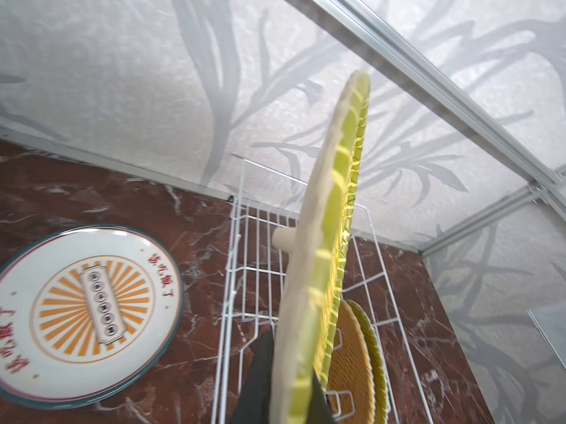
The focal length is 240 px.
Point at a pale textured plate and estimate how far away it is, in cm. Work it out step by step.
Location: (76, 314)
Endpoints: (38, 242), (115, 392)
Apparent size = sqrt((115 - 38)^2 + (392 - 242)^2) = 169 px
Physical size: about 19.2 cm
Depth = focal length * physical size / apparent size = 240 * 19.2 / 169 = 27.3 cm
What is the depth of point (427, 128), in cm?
50.5
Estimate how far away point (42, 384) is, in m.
0.245
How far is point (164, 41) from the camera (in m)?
0.337
